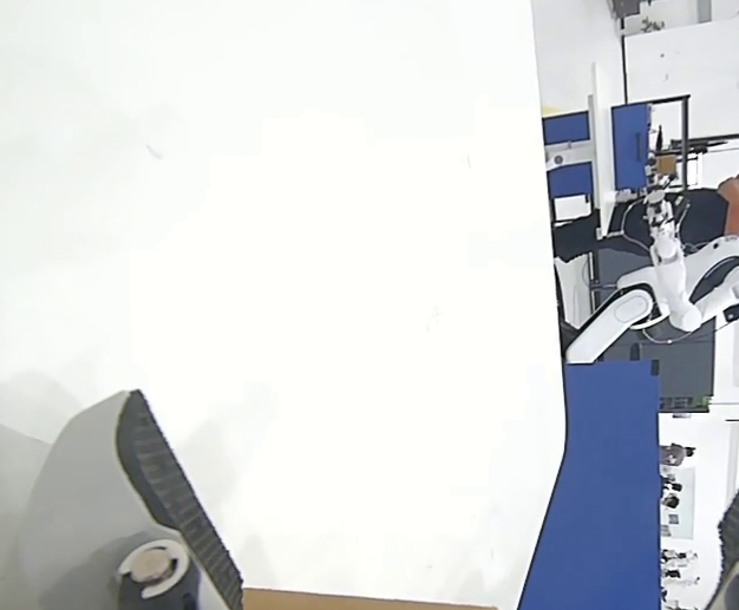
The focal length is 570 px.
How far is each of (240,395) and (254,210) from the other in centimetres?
5.8

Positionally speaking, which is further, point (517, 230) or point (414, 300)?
point (517, 230)

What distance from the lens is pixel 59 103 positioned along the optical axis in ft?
0.449

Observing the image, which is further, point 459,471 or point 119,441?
point 459,471

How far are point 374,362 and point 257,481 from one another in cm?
9.0

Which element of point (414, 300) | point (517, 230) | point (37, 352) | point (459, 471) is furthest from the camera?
point (517, 230)

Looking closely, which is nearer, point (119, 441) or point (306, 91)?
point (119, 441)

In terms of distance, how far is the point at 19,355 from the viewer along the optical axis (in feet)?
0.394

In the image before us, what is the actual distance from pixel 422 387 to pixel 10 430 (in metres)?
0.207

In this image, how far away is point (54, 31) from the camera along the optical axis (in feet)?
0.454

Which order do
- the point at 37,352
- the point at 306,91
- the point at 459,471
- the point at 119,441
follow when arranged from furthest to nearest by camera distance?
1. the point at 459,471
2. the point at 306,91
3. the point at 37,352
4. the point at 119,441

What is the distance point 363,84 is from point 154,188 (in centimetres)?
13.9

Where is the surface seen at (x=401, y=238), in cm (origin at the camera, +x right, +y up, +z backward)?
(1.7, 3.2, -29.3)

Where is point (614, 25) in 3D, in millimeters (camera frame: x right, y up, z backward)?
(2534, 2920, -6050)

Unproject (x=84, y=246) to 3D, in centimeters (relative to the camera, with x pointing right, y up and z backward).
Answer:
(-6.1, 1.2, -13.7)

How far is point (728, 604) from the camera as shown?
0.220 ft

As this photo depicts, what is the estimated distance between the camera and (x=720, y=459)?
590.5 centimetres

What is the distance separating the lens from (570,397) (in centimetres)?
110.7

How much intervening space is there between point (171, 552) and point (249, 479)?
93 millimetres

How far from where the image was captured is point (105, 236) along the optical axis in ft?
0.468

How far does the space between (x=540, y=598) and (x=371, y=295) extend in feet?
3.493

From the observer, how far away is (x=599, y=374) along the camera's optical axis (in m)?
1.088

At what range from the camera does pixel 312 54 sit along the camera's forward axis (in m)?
0.232
